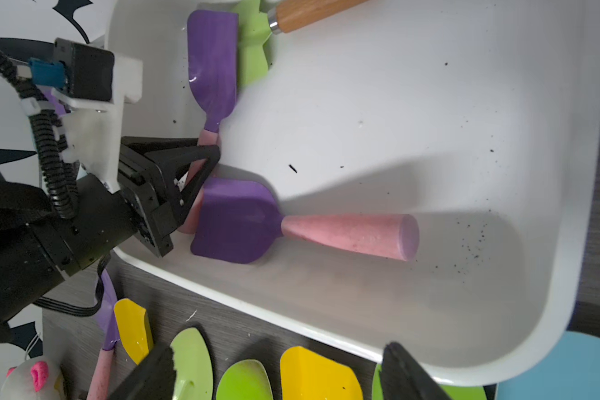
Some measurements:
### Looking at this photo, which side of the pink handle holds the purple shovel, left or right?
Left

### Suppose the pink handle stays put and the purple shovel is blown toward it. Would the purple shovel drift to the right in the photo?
Yes

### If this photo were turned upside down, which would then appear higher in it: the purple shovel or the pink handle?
The pink handle

